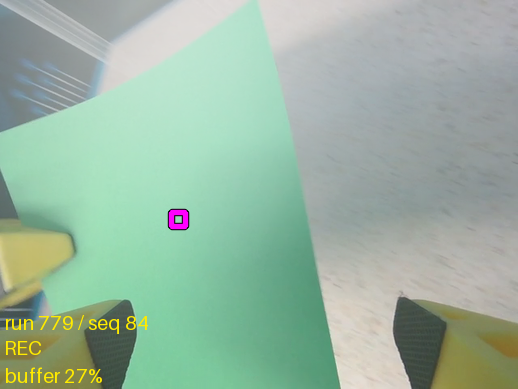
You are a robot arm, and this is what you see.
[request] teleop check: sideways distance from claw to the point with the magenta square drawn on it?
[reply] left by 4.6 centimeters
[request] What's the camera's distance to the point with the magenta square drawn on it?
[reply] 17.0 centimeters
